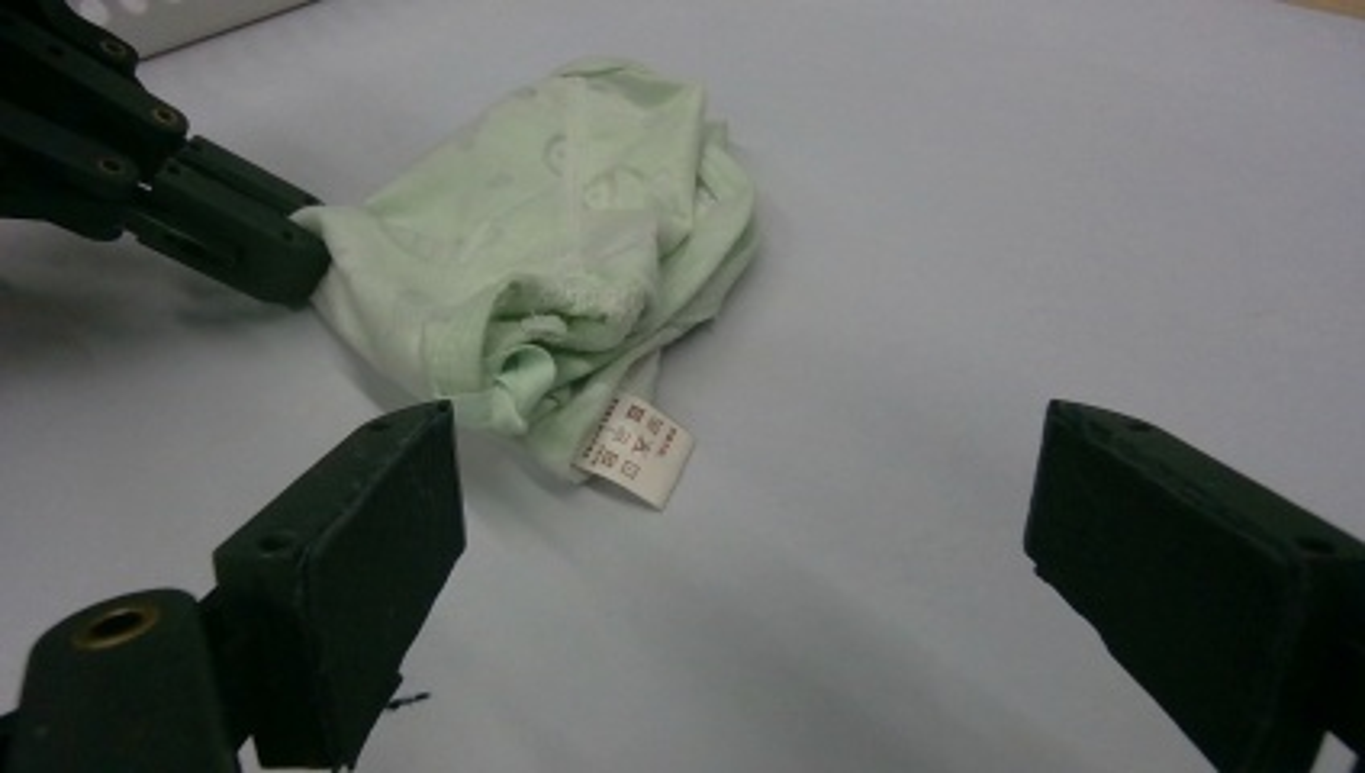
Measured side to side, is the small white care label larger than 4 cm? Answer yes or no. no
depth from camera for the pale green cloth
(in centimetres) The camera sees the pale green cloth at a depth of 17.5 cm.
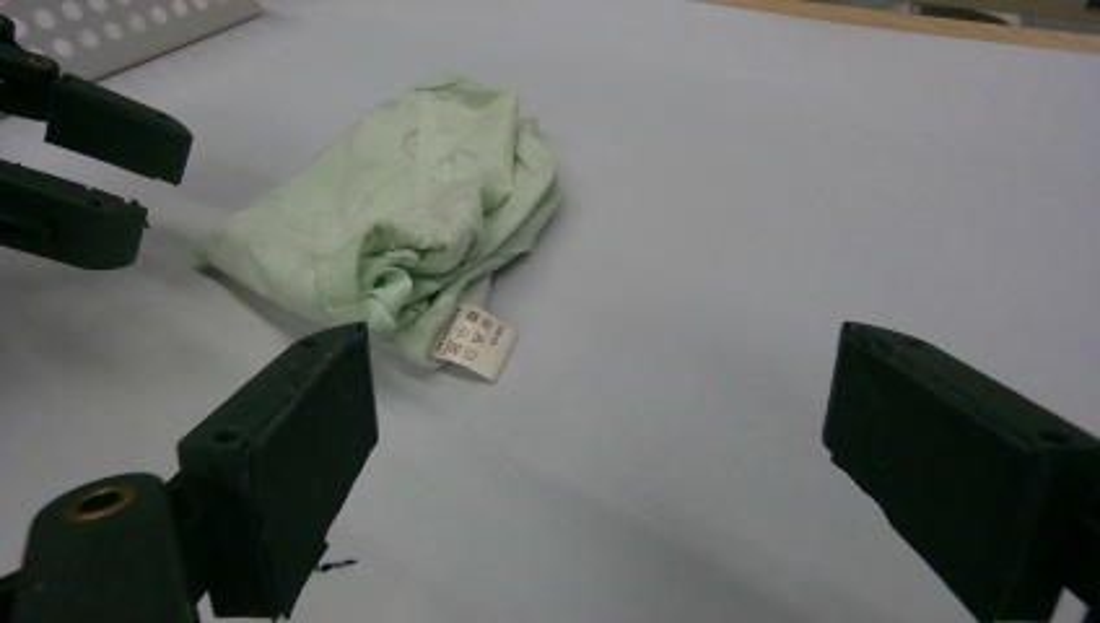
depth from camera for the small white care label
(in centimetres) The camera sees the small white care label at a depth of 17.5 cm.
